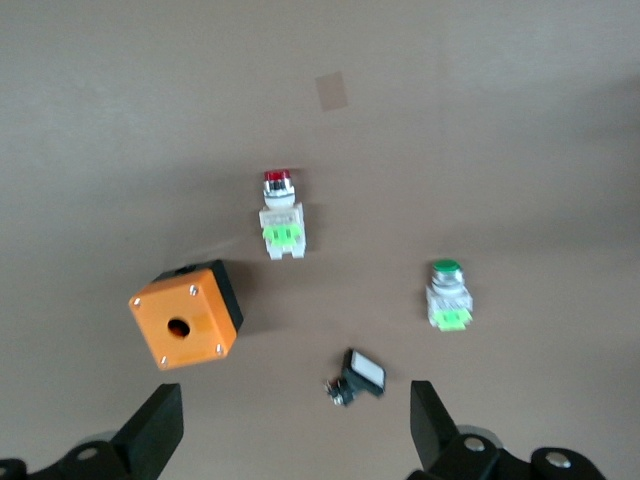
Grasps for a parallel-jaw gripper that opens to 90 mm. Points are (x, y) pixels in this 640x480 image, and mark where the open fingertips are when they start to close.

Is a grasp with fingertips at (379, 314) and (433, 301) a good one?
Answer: No

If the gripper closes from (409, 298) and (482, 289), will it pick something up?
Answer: Yes

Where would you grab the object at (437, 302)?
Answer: [[415, 293], [475, 287]]

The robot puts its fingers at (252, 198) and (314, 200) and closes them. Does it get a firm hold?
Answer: Yes

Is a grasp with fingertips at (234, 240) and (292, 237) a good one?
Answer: No

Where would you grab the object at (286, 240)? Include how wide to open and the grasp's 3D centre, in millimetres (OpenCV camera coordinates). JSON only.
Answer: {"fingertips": [[254, 215], [314, 210]], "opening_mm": 59, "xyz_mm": [-38, -30, 375]}

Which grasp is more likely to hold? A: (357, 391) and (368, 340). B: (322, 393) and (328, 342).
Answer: A

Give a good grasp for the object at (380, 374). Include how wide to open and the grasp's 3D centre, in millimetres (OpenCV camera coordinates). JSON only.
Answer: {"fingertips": [[343, 388], [385, 347]], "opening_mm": 70, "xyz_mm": [45, 136, 424]}

